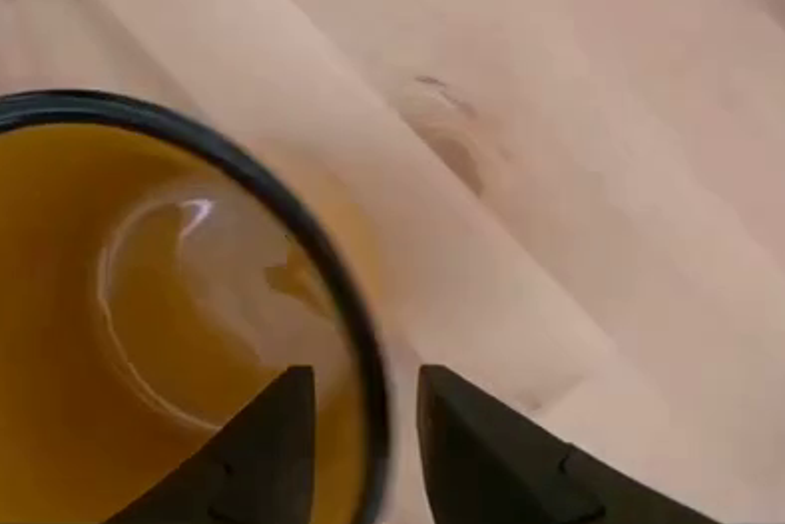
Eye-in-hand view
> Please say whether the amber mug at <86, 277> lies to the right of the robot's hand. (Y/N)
N
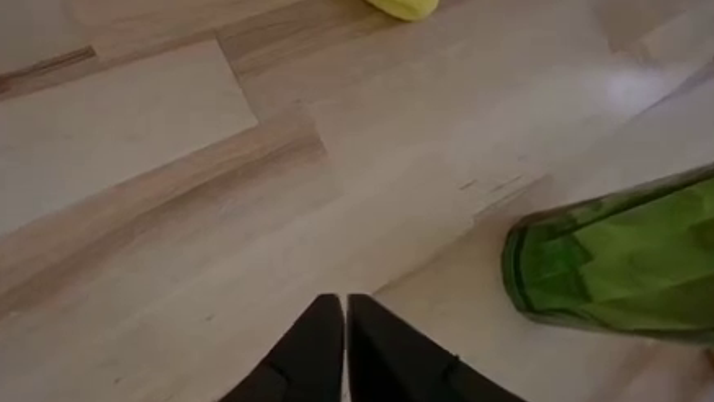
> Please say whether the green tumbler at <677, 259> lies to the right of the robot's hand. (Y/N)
Y
